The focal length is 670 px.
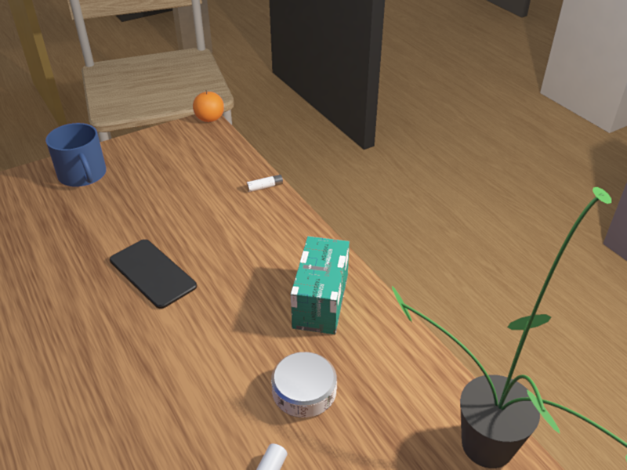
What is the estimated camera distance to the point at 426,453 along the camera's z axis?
2.681 feet

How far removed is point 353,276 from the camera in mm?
1048

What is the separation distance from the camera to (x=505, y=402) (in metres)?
0.777

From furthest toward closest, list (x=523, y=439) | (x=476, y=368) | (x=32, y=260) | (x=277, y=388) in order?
(x=476, y=368) > (x=32, y=260) > (x=277, y=388) > (x=523, y=439)

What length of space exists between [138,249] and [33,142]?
188.4 cm

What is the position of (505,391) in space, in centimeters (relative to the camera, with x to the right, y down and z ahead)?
(21.6, 17.6, 75.0)

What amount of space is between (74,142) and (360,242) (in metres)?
1.190

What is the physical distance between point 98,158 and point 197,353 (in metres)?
0.480

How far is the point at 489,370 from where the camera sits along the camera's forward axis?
185.7 centimetres

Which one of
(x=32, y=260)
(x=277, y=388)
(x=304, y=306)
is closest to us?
(x=277, y=388)

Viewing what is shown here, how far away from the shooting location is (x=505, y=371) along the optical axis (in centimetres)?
185.3

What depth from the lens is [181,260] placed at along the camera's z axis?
1.076 m

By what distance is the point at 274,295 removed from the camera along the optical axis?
1017mm

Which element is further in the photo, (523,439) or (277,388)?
(277,388)

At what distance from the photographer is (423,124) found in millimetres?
2817

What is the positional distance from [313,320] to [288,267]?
0.143 meters

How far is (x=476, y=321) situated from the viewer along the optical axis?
1.992 metres

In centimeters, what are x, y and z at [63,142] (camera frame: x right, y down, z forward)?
(-46.9, -17.4, 124.6)

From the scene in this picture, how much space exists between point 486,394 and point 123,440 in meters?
0.449

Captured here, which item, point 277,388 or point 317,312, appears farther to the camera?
point 317,312

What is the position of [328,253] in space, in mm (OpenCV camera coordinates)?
(23, 27, 979)

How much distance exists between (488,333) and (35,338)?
136.5 centimetres
